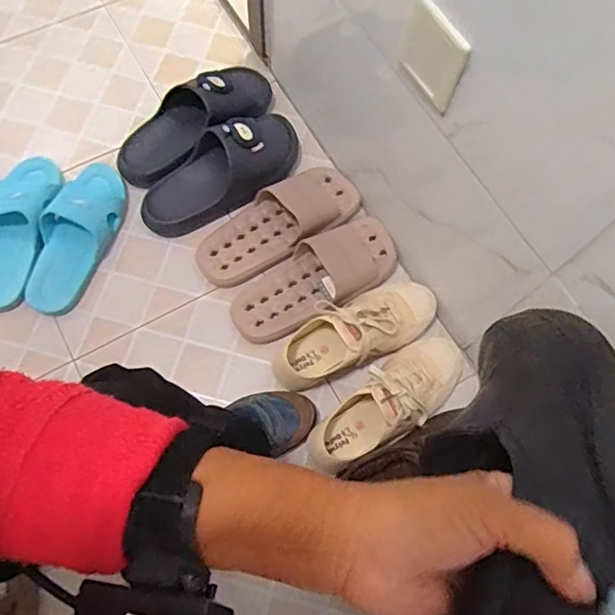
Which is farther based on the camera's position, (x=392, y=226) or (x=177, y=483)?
(x=392, y=226)

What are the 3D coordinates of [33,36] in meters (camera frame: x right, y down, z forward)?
(-0.502, -0.495, 0.997)

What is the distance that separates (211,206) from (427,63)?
408 millimetres

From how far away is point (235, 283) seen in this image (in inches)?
32.95

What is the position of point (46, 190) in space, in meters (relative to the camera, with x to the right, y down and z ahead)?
(-0.412, -0.185, 0.864)

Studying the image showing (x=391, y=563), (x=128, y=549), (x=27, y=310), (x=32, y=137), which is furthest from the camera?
(x=32, y=137)

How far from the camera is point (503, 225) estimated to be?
80.2 cm

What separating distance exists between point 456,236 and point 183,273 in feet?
1.385

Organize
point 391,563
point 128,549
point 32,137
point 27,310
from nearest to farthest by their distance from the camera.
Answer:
point 391,563
point 128,549
point 27,310
point 32,137

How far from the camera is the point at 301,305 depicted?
32.20 inches

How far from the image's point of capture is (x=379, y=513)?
0.235m

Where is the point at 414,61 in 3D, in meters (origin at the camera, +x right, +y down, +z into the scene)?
(0.113, -0.260, 0.578)

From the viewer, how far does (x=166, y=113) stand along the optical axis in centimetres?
88.6

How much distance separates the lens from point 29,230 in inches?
33.00

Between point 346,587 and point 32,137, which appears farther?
point 32,137

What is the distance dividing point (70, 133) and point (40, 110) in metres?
0.077

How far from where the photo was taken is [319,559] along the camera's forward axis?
0.241 metres

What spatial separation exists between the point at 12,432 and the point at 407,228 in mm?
695

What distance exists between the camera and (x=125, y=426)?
27.2 centimetres

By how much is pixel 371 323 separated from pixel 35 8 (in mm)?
868

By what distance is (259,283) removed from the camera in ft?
2.714

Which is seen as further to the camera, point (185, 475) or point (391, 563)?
point (185, 475)

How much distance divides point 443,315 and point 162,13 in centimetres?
75.9
